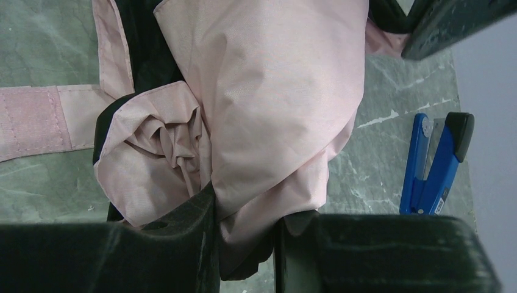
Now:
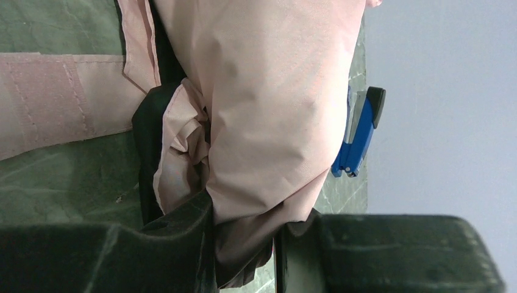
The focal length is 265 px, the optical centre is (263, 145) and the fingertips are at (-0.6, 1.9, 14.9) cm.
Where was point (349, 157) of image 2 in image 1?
[422, 197]
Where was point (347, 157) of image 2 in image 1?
[420, 197]
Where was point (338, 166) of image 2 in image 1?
[408, 207]
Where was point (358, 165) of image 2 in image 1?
[435, 207]
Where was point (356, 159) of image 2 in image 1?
[432, 199]
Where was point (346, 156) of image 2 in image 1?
[419, 196]
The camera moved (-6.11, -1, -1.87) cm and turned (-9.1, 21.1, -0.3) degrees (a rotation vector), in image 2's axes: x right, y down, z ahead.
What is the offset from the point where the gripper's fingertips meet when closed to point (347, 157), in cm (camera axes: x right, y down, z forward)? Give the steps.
In image 1: (420, 197)
Lens distortion: small
With the camera's turn undone = (420, 197) rotated by (9.1, -21.1, 0.3) degrees = (306, 151)
Parallax in x = 306 - 347 = -41 px
Pixels from centre = 306 - 263 = 43 px
Depth = (focal length × move right - pixels from centre × move ahead) / parallax = (265 × (-6.11) - 43 × (-1.87)) / (-41) = (-1619.15 - (-80.41)) / (-41) = -1538.74 / (-41) = 37.5 cm
Right of the camera = (x - centre x) × depth / focal length = (347 - 263) × 37.5 / 265 = 11.9 cm
Down from the camera = (y - centre y) × depth / focal length = (157 - 145) × 37.5 / 265 = 1.7 cm
From the fingertips = (right, down, depth) - fingertips = (11.9, 1.7, 37.5) - (-0.6, 1.9, 14.9) = (12.5, -0.2, 22.6) cm
Between the fingers? no
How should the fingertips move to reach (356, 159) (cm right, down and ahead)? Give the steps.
In image 1: (432, 199)
Lens distortion: small
With the camera's turn undone = (432, 199) rotated by (9.1, -21.1, 0.3) degrees = (315, 152)
Parallax in x = 315 - 356 = -41 px
Pixels from centre = 315 - 263 = 52 px
Depth = (focal length × move right - pixels from centre × move ahead) / parallax = (265 × (-6.11) - 52 × (-1.87)) / (-41) = (-1619.15 - (-97.24)) / (-41) = -1521.91 / (-41) = 37.1 cm
Right of the camera = (x - centre x) × depth / focal length = (356 - 263) × 37.1 / 265 = 13.0 cm
Down from the camera = (y - centre y) × depth / focal length = (159 - 145) × 37.1 / 265 = 2.0 cm
From the fingertips = (right, down, depth) - fingertips = (13.0, 2.0, 37.1) - (-0.6, 1.9, 14.9) = (13.6, 0.1, 22.2) cm
Between the fingers? no
